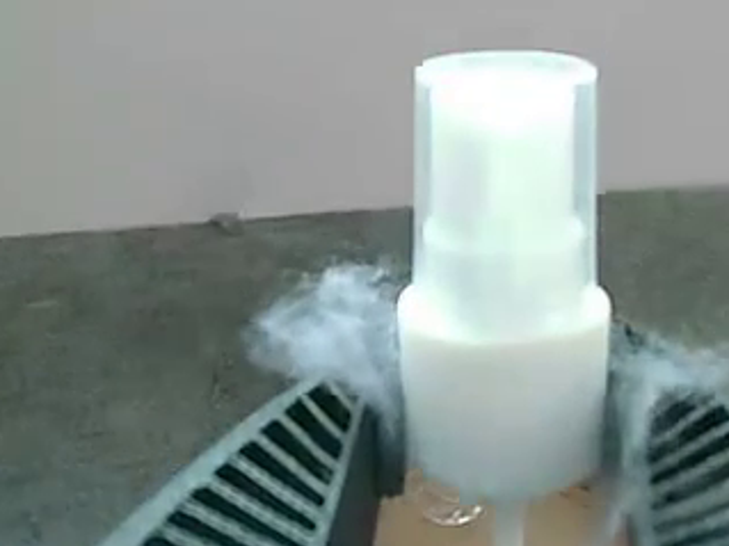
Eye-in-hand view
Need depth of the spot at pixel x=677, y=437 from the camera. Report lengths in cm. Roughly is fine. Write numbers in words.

Eleven centimetres.

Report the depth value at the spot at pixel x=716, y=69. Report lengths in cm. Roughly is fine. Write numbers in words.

Sixty centimetres.

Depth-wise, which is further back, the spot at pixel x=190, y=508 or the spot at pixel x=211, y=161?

The spot at pixel x=211, y=161.

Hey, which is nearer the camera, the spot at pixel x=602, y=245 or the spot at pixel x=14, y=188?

The spot at pixel x=14, y=188.

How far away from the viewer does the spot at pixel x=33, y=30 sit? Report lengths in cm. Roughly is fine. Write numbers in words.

Forty-three centimetres.

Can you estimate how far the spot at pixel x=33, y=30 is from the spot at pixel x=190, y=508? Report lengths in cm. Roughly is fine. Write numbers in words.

Thirty-seven centimetres.

